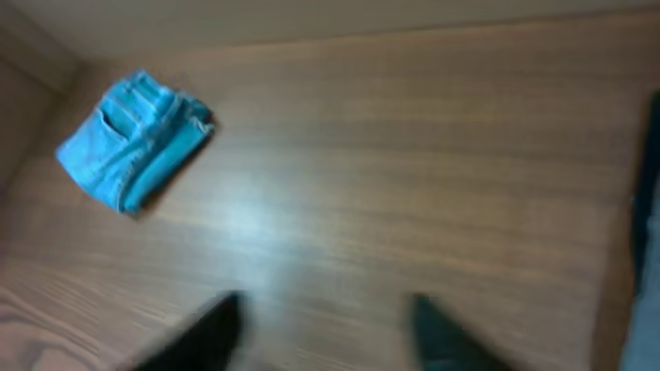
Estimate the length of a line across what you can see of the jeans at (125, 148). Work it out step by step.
Physical size ≈ 23.4 cm
Endpoints: (85, 191), (181, 91)
Size in pixels = √((181 - 85)² + (191 - 91)²) = 139 px
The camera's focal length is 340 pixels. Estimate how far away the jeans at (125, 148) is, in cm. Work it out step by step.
Depth = focal length · physical size / size in pixels = 340 · 23.4 / 139 = 57.2 cm
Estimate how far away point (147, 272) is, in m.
0.524
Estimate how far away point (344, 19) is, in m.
0.564
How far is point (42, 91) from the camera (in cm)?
78.9
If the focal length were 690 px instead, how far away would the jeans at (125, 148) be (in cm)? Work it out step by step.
Depth = focal length · physical size / size in pixels = 690 · 23.4 / 139 = 116.2 cm
